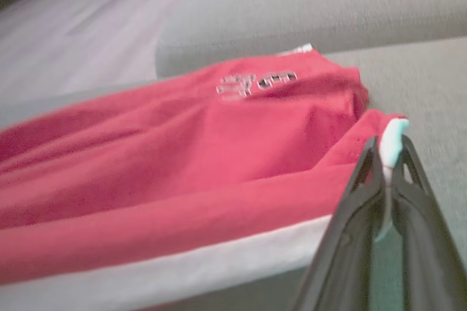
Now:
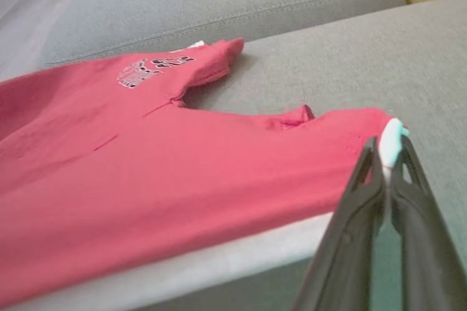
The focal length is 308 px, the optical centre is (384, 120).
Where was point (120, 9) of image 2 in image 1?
[239, 6]
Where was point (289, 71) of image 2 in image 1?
[426, 79]
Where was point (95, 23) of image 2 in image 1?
[216, 16]
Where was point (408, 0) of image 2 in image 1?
out of view
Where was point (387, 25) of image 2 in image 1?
out of view
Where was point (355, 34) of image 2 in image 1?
out of view
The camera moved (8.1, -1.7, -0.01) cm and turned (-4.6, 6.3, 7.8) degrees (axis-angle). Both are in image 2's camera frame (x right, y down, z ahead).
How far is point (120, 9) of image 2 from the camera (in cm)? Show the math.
Match in image 1: (239, 6)
Lens distortion: too large to triangulate
Depth by eye ≈ 42.2 cm
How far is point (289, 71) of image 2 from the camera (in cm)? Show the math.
Match in image 1: (426, 79)
Lens distortion: small
Without the rotation = (426, 79) rotated by (4.6, -6.3, -7.8) degrees = (385, 51)
Shift in x = 385 - 289 = 96 px
Pixels from centre = 385 - 384 = 1 px
Depth = (focal length · move right - pixels from centre · move ahead) / shift = (308 · 8.1 - 1 · (-0.01)) / 96 = (2494.8 - (-0.01)) / 96 = 2494.81 / 96 = 26.0 cm
